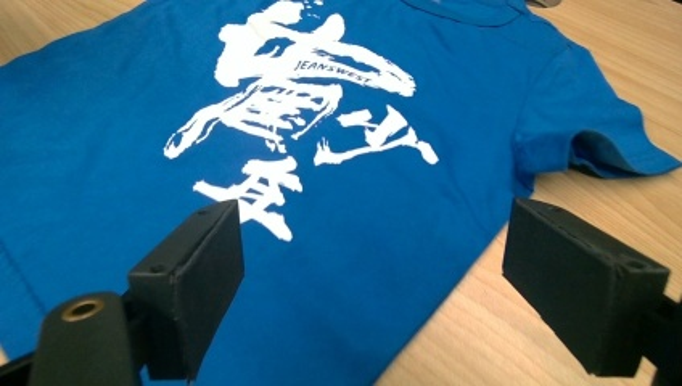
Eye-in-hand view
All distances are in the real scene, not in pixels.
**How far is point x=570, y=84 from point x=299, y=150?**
Best guess: 0.209 m.

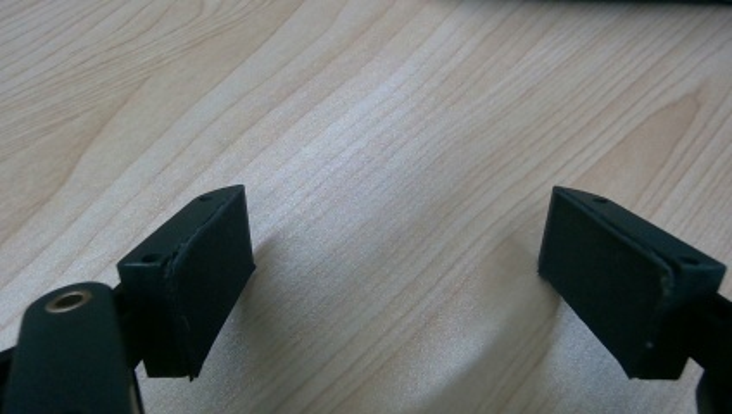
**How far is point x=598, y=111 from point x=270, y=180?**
Best guess: 0.109 m.

